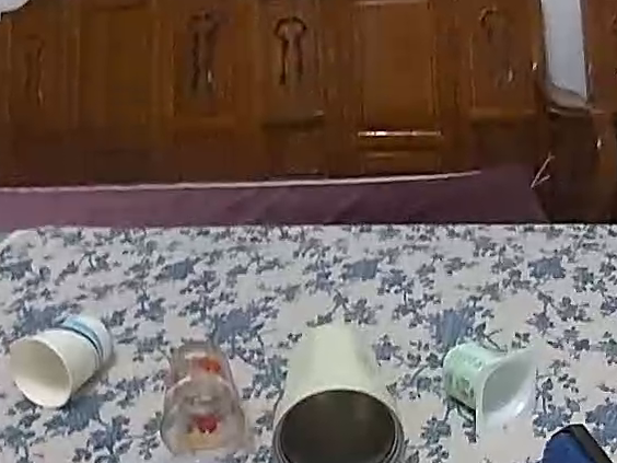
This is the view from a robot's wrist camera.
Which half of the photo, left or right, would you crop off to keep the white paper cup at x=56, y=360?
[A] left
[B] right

B

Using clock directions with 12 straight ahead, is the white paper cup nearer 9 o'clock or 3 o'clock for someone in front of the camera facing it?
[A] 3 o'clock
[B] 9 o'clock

A

